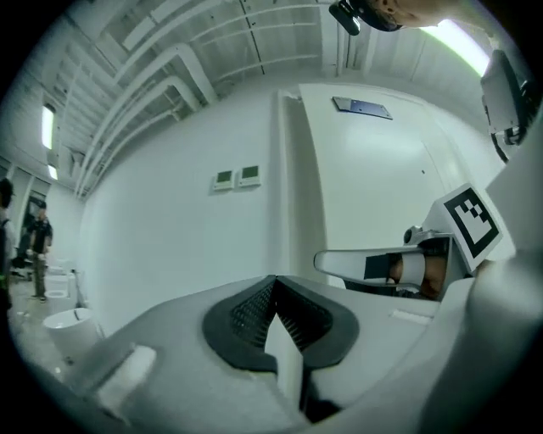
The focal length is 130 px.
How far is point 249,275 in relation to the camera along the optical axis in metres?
0.352

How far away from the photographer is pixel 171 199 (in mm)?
500

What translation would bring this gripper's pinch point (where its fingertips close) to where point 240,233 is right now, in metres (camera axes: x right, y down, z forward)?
(-0.117, 0.008, 0.286)

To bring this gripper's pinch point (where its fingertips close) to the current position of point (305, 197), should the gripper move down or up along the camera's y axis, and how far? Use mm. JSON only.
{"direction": "up", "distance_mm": 103}

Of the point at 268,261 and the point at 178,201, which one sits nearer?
the point at 268,261

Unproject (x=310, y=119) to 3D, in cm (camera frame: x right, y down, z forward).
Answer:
(13.2, -34.5, 39.6)

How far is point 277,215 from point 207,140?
560 millimetres

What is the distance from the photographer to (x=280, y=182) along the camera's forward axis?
1.348ft

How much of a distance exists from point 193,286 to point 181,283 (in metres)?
0.066

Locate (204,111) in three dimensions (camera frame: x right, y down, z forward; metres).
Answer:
(-0.492, -0.726, 0.690)

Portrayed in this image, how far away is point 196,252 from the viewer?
1.331 ft

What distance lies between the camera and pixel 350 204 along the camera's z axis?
30.4cm

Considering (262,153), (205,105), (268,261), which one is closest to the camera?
(268,261)

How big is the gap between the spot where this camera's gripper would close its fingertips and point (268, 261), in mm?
261

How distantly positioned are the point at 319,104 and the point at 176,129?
965 mm

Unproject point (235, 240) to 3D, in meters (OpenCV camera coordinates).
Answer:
(-0.125, 0.083, 0.393)

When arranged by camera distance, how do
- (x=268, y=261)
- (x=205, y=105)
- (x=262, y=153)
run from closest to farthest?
1. (x=268, y=261)
2. (x=262, y=153)
3. (x=205, y=105)

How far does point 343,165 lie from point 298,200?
0.170 meters

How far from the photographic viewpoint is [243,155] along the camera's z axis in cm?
48.5

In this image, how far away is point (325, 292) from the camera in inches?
2.83

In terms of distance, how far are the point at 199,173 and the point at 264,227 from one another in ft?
1.288

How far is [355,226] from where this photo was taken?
0.945 ft

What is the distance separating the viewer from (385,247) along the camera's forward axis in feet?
0.872

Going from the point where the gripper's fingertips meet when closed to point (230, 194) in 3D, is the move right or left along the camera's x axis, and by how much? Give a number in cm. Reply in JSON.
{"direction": "left", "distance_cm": 16.8}

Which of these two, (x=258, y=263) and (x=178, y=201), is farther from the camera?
(x=178, y=201)

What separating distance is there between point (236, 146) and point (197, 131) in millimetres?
370

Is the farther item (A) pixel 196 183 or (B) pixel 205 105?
(B) pixel 205 105
